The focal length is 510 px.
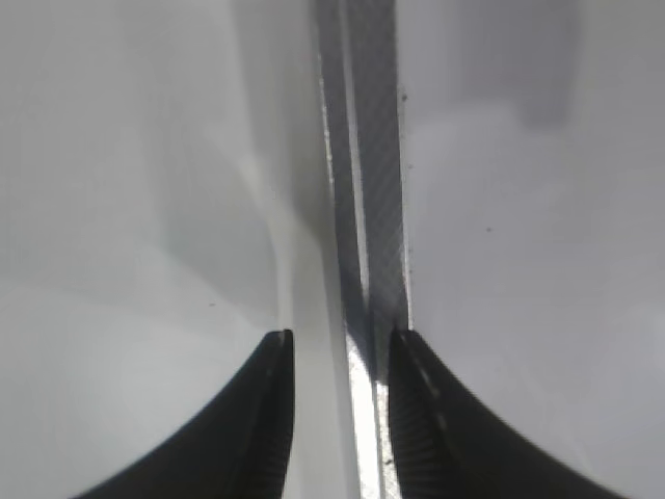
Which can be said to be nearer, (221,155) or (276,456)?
(276,456)

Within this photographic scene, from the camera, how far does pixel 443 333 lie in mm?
149

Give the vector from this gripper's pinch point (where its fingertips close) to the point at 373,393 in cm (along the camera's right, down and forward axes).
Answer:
(0.9, 1.1, 2.8)

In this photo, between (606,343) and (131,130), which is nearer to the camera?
(131,130)

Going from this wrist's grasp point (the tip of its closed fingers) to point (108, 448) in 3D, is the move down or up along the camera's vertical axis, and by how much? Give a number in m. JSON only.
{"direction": "down", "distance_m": 0.029}

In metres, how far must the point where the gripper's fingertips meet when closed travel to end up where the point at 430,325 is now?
0.039

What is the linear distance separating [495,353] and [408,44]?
0.091 meters

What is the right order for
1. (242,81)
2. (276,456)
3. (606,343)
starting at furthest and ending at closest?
1. (606,343)
2. (242,81)
3. (276,456)

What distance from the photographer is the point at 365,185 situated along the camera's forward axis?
0.130 meters

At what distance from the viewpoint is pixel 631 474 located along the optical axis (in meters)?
0.169

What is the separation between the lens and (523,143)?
133 mm

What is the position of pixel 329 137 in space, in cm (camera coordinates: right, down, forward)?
(-0.1, -2.4, 12.8)

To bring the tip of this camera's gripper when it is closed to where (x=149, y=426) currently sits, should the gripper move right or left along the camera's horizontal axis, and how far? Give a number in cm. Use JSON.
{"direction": "left", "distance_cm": 5.7}

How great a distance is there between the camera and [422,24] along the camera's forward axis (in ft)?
0.399

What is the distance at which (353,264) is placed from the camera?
0.137m

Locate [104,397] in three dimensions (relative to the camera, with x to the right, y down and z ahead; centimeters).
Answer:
(-6.6, 4.8, 14.8)

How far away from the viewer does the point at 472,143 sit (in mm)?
132

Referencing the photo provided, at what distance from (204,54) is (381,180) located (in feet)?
0.172

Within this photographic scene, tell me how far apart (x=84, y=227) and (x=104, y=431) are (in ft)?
0.207

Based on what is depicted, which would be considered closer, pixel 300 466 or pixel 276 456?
pixel 276 456

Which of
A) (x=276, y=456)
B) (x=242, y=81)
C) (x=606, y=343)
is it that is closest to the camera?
(x=276, y=456)

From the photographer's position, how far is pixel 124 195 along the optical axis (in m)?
0.131

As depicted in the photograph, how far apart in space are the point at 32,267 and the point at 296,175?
0.074 meters

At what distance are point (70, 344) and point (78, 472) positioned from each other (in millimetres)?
43

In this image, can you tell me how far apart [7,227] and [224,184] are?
0.056 m

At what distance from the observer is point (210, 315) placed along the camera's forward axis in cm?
14.3

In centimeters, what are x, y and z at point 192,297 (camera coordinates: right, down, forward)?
(-3.8, 1.8, 14.1)
